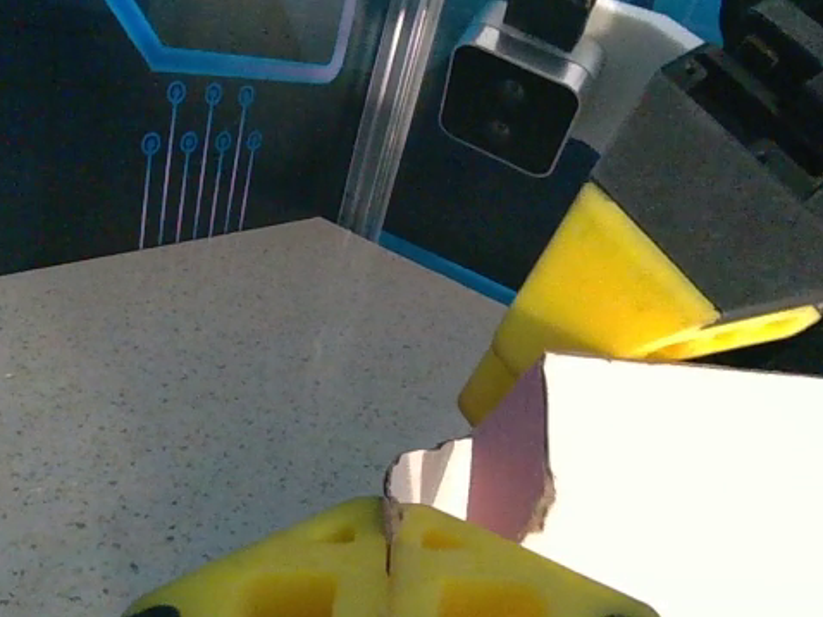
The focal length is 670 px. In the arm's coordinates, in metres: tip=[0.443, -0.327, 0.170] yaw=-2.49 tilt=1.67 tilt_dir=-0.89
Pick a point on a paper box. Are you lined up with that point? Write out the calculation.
Paper box: pixel (706, 455)
Going straight down, the gripper lands: below the image
Gap right in the image ≈ 0.059 m
Gap up in the image ≈ 0.031 m
Image right, in the arm's axes = (cos(yaw), sin(yaw)) = (cos(-2.49), sin(-2.49)) = (-0.795, -0.606)
Image up, in the arm's axes = (-sin(yaw), cos(yaw)) = (0.606, -0.795)
Move = gap right × image right + gap up × image up = 0.059 × (-0.795, -0.606) + 0.031 × (0.606, -0.795) = (-0.028, -0.060) m
New position = tip + move = (0.443, -0.327) + (-0.028, -0.060) = (0.415, -0.387) m
Distance to move = √((-0.028)² + (-0.060)²) = 0.066 m
Lined up (within 0.02 m)? 0.066 ≥ 0.02, so no
